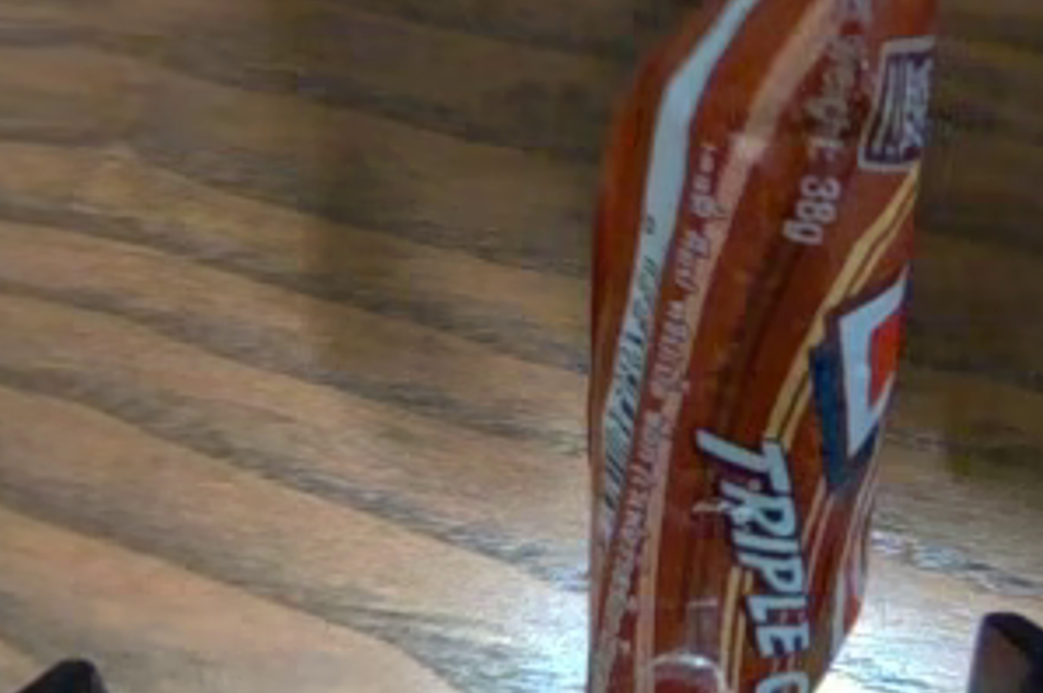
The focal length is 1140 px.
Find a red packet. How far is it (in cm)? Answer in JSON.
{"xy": [757, 190], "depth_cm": 7.6}
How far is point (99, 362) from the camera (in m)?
0.144
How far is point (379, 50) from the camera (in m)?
0.128
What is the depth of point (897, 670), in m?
0.121
